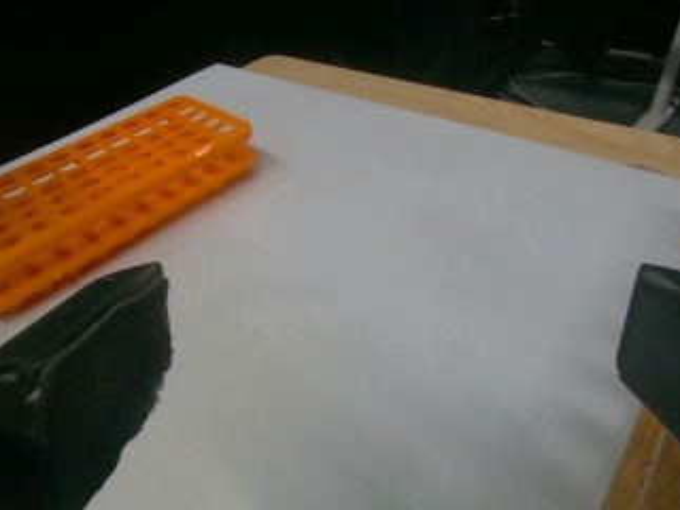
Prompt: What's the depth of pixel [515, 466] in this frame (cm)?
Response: 20.9 cm.

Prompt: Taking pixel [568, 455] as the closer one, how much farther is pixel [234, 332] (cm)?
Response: 8.2 cm.

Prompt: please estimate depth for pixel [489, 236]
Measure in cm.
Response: 32.1 cm.

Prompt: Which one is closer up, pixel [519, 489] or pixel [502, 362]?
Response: Pixel [519, 489].

